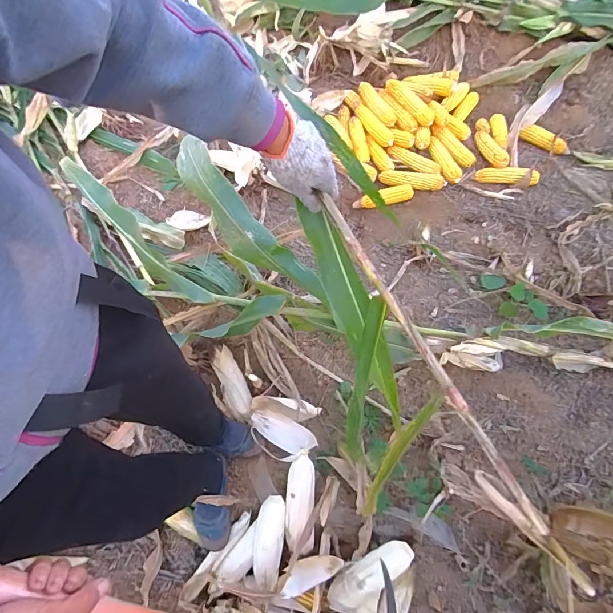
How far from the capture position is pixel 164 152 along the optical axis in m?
1.499

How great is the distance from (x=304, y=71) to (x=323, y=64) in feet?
0.302

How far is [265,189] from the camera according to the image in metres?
1.479

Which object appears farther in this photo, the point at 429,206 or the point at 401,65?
the point at 401,65

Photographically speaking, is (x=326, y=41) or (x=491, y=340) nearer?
(x=491, y=340)

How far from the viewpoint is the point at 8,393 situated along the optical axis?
222mm

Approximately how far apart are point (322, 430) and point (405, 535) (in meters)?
0.331

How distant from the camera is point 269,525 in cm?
98.8

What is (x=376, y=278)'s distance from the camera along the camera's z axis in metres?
0.512

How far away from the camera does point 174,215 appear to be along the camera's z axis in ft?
4.597

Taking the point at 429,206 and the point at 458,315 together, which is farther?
the point at 429,206

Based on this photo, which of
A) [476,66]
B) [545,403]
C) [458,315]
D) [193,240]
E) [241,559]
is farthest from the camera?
[476,66]

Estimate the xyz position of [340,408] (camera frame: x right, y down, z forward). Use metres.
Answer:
(0.099, 0.296, 1.189)

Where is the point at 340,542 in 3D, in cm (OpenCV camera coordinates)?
(8.2, 57.1, 99.1)

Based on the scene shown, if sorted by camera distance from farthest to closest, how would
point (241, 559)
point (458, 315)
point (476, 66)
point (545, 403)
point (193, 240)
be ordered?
point (476, 66)
point (193, 240)
point (458, 315)
point (545, 403)
point (241, 559)

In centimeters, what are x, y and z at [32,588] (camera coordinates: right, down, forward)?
(-22.6, 23.2, 33.7)

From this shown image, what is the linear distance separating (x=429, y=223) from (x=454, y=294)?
1.009 feet

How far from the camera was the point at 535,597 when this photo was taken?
94.7 centimetres

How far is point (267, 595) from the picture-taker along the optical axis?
899mm

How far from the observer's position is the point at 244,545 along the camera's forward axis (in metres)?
0.988

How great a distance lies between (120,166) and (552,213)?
4.992 ft

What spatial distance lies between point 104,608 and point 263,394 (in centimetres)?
79.3

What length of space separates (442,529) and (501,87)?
1577mm
